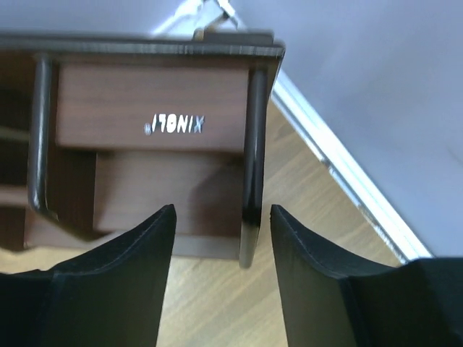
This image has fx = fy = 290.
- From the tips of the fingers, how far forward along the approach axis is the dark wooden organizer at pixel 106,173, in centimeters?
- 4 centimeters.
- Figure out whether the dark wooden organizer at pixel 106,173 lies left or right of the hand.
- Left.
